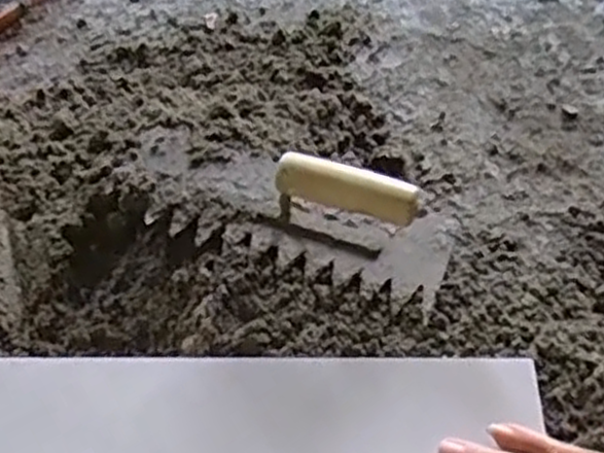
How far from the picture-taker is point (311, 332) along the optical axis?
1.916 feet

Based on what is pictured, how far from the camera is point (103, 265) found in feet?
2.228

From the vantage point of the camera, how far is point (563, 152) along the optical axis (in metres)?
0.773

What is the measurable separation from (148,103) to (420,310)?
358 millimetres

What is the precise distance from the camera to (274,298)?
0.597 meters

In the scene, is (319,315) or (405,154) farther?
(405,154)

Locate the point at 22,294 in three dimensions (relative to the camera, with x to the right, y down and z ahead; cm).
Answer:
(-23.6, 5.8, 66.0)

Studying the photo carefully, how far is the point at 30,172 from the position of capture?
0.732 m

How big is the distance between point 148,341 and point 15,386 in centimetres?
10.2

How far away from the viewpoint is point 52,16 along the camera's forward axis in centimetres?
90.4

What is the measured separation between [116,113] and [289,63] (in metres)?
0.190

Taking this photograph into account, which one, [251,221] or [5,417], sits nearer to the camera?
[5,417]

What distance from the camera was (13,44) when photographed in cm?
88.4

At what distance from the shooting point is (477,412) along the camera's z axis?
0.538 meters

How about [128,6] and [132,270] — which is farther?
[128,6]

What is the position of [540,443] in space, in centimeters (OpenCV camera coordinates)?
(15.5, 14.1, 51.2)

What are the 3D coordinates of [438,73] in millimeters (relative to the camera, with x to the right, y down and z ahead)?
(147, -164, 844)

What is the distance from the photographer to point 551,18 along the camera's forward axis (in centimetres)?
87.9

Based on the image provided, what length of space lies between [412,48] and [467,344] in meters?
0.404

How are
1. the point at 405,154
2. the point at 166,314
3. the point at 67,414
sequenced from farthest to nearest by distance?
the point at 405,154 → the point at 166,314 → the point at 67,414

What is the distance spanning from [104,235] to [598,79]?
0.531 metres

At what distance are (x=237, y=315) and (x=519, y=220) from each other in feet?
0.948

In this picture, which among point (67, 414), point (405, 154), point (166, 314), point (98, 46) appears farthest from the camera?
point (98, 46)
